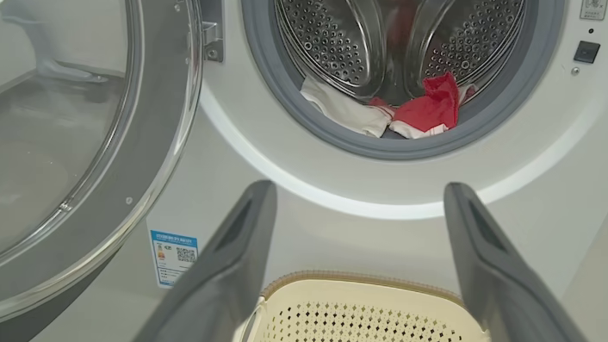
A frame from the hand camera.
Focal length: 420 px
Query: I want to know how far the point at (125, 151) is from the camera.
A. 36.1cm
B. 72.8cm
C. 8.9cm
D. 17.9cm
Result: A
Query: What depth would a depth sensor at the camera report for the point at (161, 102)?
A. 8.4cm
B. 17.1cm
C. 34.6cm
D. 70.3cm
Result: C
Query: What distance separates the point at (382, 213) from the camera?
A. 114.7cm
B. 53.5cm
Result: B
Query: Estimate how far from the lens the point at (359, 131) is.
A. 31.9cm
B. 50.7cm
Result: B
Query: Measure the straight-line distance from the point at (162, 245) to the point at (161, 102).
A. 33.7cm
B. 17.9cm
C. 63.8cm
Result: A
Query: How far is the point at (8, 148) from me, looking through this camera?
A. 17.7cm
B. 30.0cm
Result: B
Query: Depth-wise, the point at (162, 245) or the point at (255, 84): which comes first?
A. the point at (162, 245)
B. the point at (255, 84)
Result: B
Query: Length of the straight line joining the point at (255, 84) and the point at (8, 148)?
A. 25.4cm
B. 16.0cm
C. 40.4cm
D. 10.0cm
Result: A
